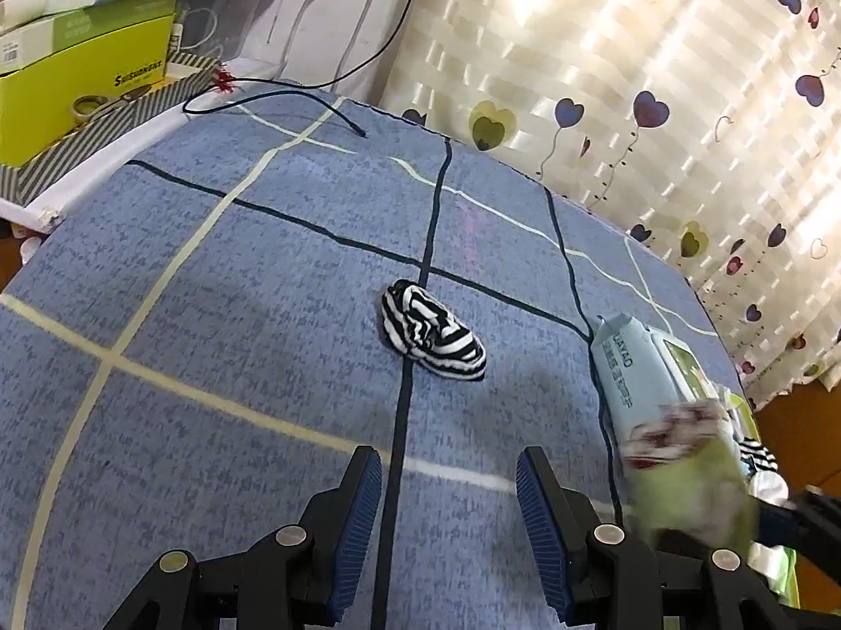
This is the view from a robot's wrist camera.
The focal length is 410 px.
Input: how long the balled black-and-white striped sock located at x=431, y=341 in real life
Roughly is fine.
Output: I'd put the balled black-and-white striped sock located at x=431, y=341 at 3 inches.
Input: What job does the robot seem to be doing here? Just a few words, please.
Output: Tidying up small cloth items
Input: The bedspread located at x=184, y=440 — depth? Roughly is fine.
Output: 6 inches from the camera.
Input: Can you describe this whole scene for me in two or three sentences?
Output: A dark gripper with ridged blue-grey finger pads reaches over a blue cloth crossed by black and cream lines, where a bunched-up striped bit of fabric lies. At the right are a pale blue package and a blurry greenish item beside another dark robot part, while a yellow-green box, scissors and a black cable are at the upper left. A cream curtain printed with colourful hearts hangs in the background.
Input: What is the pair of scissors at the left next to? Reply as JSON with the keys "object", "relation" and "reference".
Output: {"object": "scissors", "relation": "next to", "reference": "yellow-green box"}
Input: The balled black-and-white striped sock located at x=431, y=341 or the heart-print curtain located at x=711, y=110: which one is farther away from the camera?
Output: The heart-print curtain is deeper.
